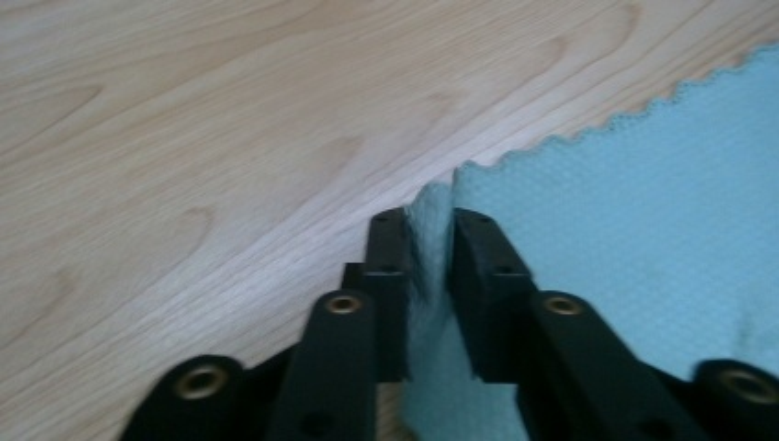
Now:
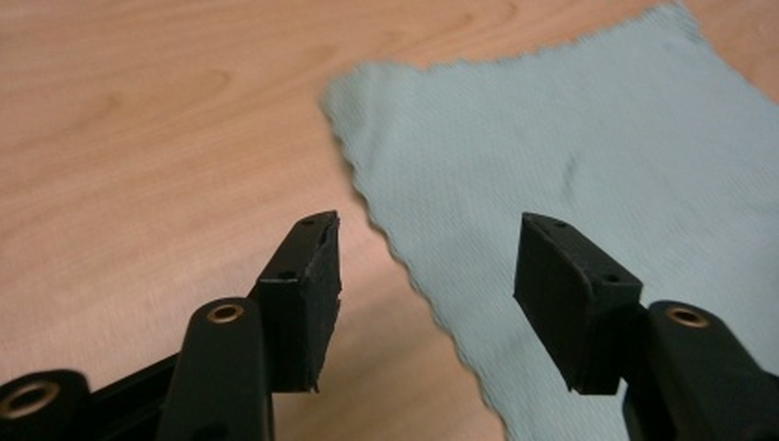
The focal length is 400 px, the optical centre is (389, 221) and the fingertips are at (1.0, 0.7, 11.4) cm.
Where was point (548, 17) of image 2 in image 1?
[692, 22]
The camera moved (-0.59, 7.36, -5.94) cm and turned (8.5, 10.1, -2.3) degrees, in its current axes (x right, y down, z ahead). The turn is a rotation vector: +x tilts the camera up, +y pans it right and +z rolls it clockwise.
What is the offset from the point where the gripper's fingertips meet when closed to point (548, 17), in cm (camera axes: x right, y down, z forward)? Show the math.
Match in image 1: (692, 22)
Lens distortion: small
Corrected for the turn = (692, 22) rotated by (-8.5, -10.1, 2.3) degrees = (586, 116)
Disparity in y = 116 - 17 = 99 px
Pixels from centre = 116 - 221 = -105 px
Depth = (focal length × move down - pixels from centre × move ahead) / disparity = (400 × 7.36 - (-105) × (-5.94)) / 99 = (2944 - 623.7) / 99 = 2320.3 / 99 = 23.4 cm
Right of the camera = (x - centre x) × depth / focal length = (548 - 389) × 23.4 / 400 = 9.3 cm
Down from the camera = (y - centre y) × depth / focal length = (17 - 221) × 23.4 / 400 = -11.9 cm
Offset = (right, down, depth) - fingertips = (9.3, -11.9, 23.4) - (1.0, 0.7, 11.4) = (8.3, -12.6, 12.0) cm
Between the fingers? no
